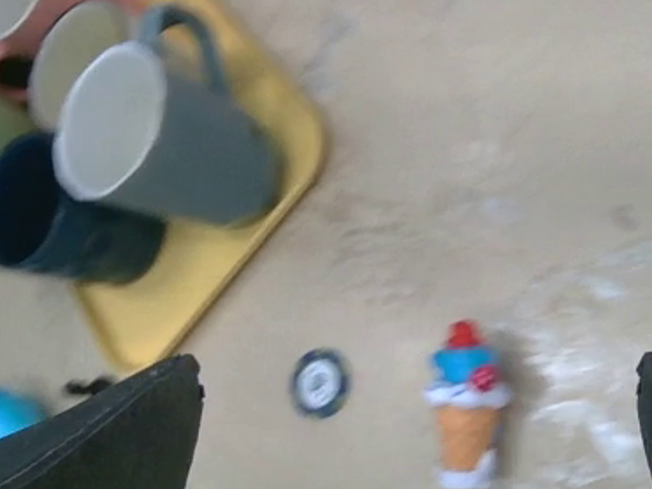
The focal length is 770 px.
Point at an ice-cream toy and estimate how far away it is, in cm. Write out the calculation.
Location: (464, 393)
Edge pixels: (456, 323), (483, 488)
Span in pixels = √((483 - 456)² + (488 - 323)²) = 167 px
True span ≈ 7.8 cm
Distance from the camera = focal length · true span / span in pixels = 770 · 7.8 / 167 = 36.0 cm
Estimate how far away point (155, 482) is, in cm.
12.4
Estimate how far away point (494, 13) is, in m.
0.42
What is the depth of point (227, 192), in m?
0.43
